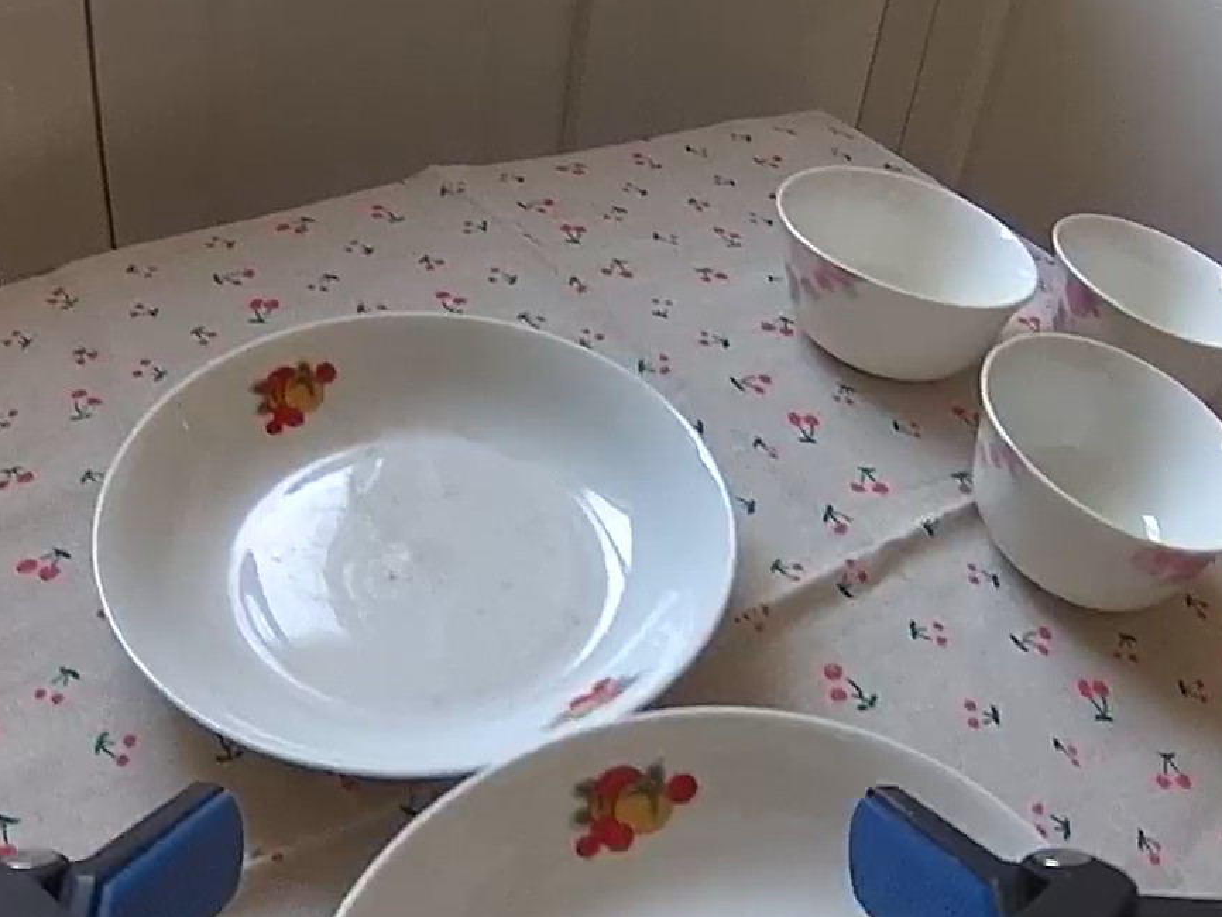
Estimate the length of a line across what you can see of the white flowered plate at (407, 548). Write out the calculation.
Actual span ~ 17.8 cm
Edges: (93, 545), (734, 545)
Apparent span = 734 - 93 = 641 px
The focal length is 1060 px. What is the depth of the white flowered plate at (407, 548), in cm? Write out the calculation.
Depth = focal length * actual span / apparent span = 1060 * 17.8 / 641 = 29.4 cm
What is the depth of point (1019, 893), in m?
0.11
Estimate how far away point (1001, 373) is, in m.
0.34
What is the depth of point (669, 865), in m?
0.24
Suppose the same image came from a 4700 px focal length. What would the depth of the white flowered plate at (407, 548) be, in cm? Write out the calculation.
Depth = focal length * actual span / apparent span = 4700 * 17.8 / 641 = 130.5 cm
